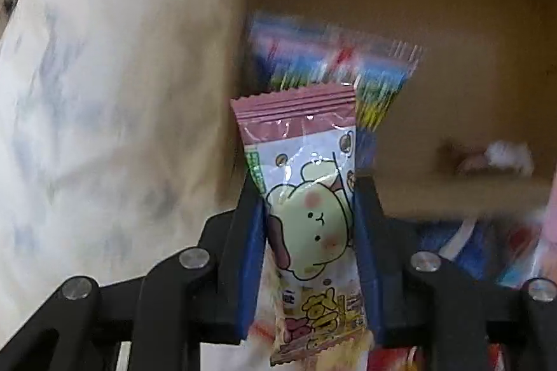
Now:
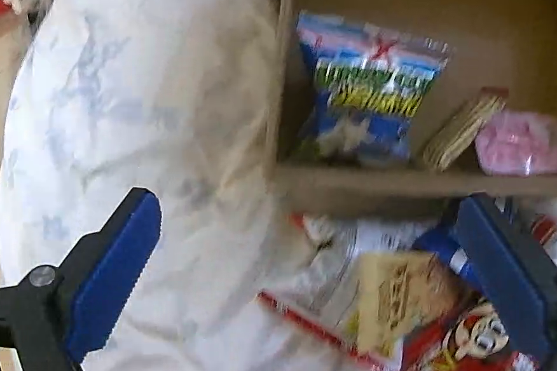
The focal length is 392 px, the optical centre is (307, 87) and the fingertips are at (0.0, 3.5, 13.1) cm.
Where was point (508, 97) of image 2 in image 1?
[487, 94]
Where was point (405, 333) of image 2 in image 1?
[370, 345]
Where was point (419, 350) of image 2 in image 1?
[383, 362]
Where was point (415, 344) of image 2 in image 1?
[379, 357]
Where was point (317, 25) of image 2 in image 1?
[273, 28]
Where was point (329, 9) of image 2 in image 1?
[288, 8]
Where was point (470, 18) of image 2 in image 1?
[446, 9]
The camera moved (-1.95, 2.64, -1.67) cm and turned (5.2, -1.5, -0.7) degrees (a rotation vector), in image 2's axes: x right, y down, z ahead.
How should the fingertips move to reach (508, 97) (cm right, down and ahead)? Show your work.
Match in image 1: (487, 94)
Lens distortion: noticeable, but triangulation still works here
Corrected for the turn = (487, 94) rotated by (-5.2, 1.5, 0.7) degrees = (500, 132)
Disparity in y = 132 - 97 = 35 px
Pixels from centre = 132 - 87 = 45 px
Depth = (focal length * move down - pixels from centre * move ahead) / disparity = (392 * 2.64 - 45 * (-1.67)) / 35 = (1034.88 - (-75.15)) / 35 = 1110.03 / 35 = 31.7 cm
Right of the camera ≈ 17.9 cm
Down from the camera ≈ 0.9 cm
From the fingertips = (right, down, depth) - fingertips = (17.9, 0.9, 31.7) - (0.0, 3.5, 13.1) = (17.9, -2.6, 18.6) cm
Would closing now pinch that exact spot? no
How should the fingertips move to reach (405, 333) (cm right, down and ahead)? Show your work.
Match in image 1: (370, 345)
Lens distortion: too large to triangulate
Estimated depth ≈ 20.3 cm
Right of the camera ≈ 6.1 cm
Down from the camera ≈ 15.3 cm
From the fingertips = (right, down, depth) - fingertips = (6.1, 15.3, 20.3) - (0.0, 3.5, 13.1) = (6.1, 11.8, 7.2) cm
Would closing now pinch that exact spot? no
